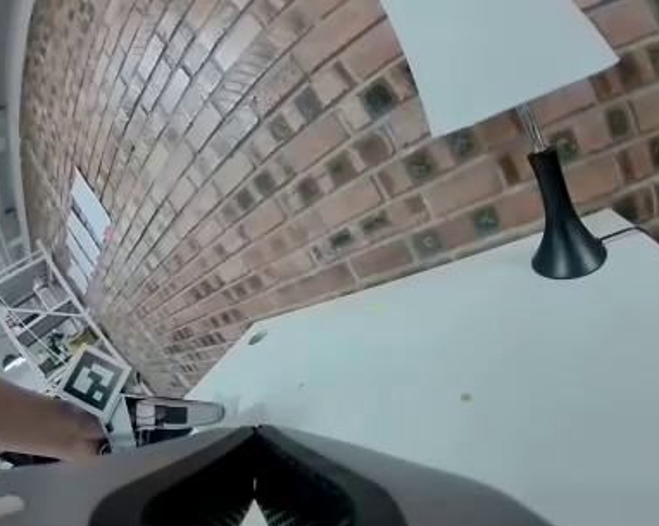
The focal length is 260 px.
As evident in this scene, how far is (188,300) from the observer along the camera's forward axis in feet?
2.675

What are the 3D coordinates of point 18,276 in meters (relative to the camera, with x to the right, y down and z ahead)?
(-2.379, 0.005, 1.130)

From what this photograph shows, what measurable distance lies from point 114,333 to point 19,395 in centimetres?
184.5

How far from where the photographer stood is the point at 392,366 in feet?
0.988

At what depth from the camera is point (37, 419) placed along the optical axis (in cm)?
12.2

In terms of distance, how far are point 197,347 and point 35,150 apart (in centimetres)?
145.1

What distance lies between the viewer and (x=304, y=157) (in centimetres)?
47.2

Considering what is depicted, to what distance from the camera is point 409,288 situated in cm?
45.6

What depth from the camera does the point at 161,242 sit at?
2.399 feet

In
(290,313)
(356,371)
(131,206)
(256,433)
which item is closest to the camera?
(256,433)

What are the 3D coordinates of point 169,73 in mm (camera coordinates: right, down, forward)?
(-325, -449, 462)

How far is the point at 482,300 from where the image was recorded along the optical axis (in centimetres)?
32.7

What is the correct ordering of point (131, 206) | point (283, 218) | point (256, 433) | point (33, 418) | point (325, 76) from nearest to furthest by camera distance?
1. point (256, 433)
2. point (33, 418)
3. point (325, 76)
4. point (283, 218)
5. point (131, 206)

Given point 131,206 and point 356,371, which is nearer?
point 356,371

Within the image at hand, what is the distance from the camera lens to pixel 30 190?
1.065 metres

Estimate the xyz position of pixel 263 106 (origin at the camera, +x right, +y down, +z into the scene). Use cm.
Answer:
(-10.8, -29.6, 45.0)

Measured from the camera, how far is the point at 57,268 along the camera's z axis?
4.573ft

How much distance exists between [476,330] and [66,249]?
204.6 cm

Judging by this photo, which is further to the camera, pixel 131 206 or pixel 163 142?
pixel 131 206

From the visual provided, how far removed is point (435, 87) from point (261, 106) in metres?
0.331

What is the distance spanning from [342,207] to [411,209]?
120 millimetres

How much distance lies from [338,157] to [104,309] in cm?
178.0

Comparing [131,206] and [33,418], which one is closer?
[33,418]
